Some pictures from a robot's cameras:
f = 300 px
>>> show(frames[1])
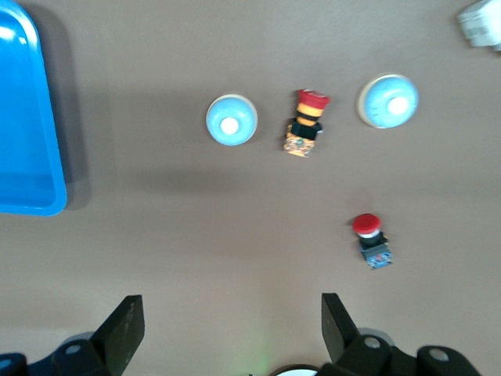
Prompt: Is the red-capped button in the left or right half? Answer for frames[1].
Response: right

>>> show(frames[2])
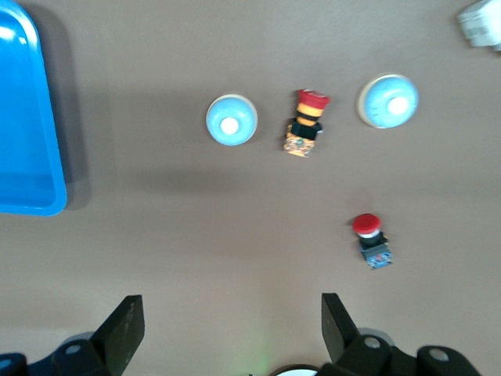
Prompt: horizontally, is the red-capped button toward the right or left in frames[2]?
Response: right

